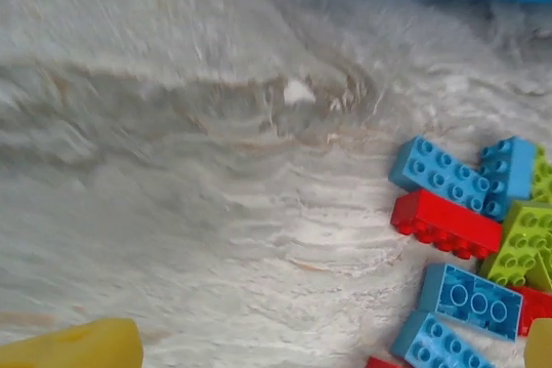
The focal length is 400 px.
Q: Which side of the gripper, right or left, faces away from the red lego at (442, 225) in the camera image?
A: left
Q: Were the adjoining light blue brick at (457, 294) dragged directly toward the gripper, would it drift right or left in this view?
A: left
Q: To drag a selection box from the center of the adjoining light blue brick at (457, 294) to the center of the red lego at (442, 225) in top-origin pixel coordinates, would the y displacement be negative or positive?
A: negative
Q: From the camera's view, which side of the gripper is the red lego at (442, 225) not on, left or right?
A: left
